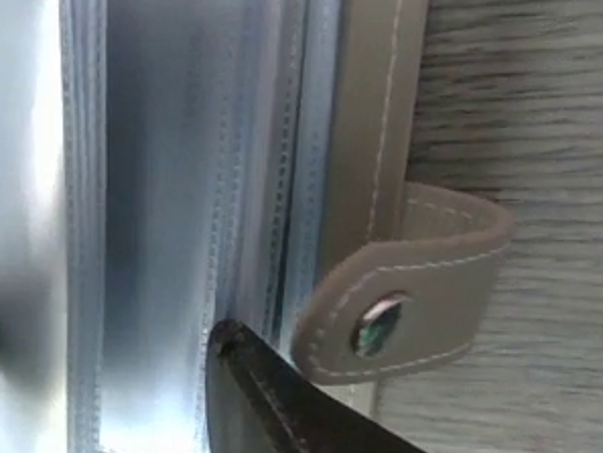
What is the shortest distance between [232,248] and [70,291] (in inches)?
0.95

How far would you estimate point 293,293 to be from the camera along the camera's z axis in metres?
0.140

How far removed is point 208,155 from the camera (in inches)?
4.75

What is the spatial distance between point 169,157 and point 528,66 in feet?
0.167

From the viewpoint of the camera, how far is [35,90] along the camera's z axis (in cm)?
11.2

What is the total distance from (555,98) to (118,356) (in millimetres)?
74

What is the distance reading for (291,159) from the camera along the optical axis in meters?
0.129

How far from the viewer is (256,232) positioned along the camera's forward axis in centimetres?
12.8

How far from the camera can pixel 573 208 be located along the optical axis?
0.449 feet

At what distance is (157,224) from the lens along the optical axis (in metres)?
0.127

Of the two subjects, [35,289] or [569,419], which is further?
[569,419]

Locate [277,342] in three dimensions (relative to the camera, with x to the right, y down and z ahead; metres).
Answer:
(-0.004, 0.019, 0.143)

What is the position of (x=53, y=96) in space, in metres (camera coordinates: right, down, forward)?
(-0.032, -0.017, 0.110)

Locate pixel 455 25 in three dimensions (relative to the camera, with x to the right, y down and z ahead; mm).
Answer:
(21, -28, 131)

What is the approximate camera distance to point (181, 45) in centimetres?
11.5

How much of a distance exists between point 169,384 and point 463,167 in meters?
0.056

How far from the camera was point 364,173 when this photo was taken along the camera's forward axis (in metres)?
0.138
